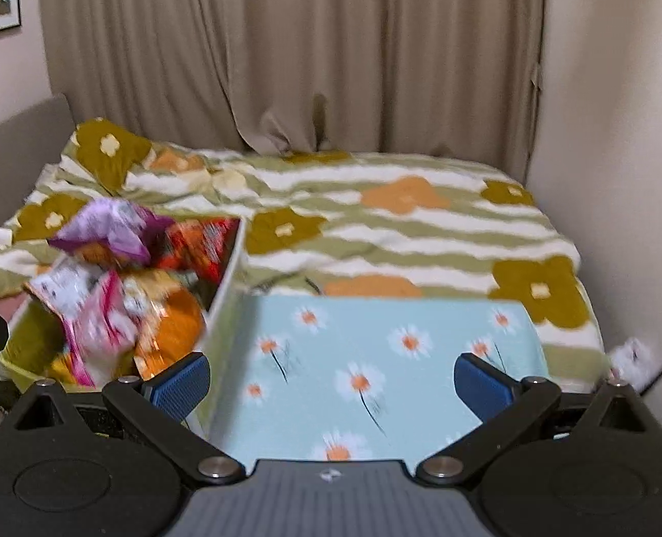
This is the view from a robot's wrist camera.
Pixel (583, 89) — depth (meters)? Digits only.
0.96

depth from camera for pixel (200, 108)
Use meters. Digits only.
1.45

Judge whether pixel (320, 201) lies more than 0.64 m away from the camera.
Yes.

